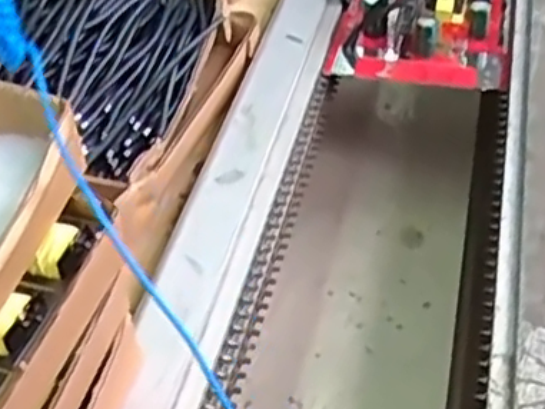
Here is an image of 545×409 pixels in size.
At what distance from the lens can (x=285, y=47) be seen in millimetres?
593

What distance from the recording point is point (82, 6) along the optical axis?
53.9 cm

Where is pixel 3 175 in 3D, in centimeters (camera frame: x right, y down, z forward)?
(-10.0, -1.1, 31.5)

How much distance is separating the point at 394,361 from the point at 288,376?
0.07m

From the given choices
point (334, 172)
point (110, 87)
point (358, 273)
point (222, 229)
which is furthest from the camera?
point (334, 172)

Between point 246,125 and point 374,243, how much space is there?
13.9 cm

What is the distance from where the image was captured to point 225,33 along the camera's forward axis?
2.036 ft

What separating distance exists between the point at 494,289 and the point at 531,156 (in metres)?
0.11

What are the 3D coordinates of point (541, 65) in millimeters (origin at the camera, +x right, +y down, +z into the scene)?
(185, -96, 553)

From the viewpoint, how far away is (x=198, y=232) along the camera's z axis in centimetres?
46.3

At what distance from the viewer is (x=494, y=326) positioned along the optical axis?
0.41 metres

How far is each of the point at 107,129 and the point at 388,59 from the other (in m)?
0.22

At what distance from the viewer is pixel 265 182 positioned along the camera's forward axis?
0.50m

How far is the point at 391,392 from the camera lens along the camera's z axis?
0.51 m

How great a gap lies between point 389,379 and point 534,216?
0.471ft

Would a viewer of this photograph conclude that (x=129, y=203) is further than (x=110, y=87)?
No

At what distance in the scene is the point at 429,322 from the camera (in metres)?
0.55

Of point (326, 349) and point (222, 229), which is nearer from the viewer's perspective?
point (222, 229)

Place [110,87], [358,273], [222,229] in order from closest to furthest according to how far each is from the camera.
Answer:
1. [222,229]
2. [110,87]
3. [358,273]

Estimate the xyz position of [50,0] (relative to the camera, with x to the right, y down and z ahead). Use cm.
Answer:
(-14.2, -13.1, 53.8)

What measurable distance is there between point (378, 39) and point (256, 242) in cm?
22.6

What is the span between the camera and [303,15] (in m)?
0.62
